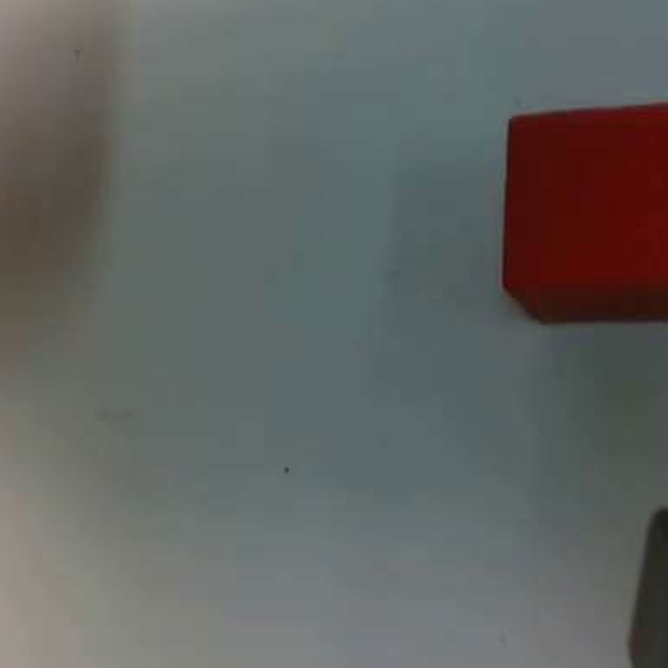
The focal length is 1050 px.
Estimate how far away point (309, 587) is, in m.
0.333
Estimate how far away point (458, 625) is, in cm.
31.2
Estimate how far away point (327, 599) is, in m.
0.330
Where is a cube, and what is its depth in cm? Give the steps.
Position in the image: (606, 210)
Edges: (602, 107), (605, 320)
Size in pixels = √((605 - 602)² + (320 - 107)²) = 213 px
Actual size ≈ 6.1 cm
Depth = focal length · actual size / size in pixels = 1050 · 6.1 / 213 = 30.1 cm
